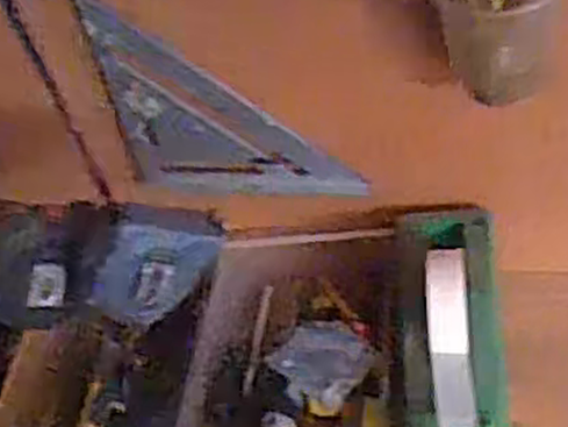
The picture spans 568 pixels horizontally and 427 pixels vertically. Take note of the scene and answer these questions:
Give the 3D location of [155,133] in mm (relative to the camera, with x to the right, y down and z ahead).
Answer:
(-100, -62, 733)

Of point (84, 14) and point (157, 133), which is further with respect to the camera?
point (157, 133)

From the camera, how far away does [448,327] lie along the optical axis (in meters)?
0.630

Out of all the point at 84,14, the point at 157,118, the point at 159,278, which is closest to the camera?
the point at 159,278

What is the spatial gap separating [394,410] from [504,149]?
21.0 cm

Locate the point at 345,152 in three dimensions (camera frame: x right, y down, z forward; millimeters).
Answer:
(47, -46, 702)

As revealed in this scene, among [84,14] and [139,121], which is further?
[139,121]

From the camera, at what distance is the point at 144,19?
2.158 ft

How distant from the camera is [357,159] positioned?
704 mm

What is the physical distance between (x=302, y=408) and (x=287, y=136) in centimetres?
20.4

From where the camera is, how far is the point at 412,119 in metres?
0.689

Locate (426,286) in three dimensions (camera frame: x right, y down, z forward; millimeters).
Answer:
(100, 51, 639)

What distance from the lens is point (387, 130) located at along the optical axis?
0.694m

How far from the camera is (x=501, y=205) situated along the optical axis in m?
0.699

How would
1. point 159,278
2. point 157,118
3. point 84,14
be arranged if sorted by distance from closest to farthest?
point 159,278 < point 84,14 < point 157,118

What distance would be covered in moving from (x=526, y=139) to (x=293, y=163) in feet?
0.582

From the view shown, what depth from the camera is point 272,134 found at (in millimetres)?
703

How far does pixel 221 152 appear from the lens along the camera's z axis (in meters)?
0.726

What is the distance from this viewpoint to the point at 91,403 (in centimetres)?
70.1

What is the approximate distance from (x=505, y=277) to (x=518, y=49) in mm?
203

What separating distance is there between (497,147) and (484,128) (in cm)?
1.7

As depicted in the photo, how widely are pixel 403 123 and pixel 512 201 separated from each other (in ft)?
0.337
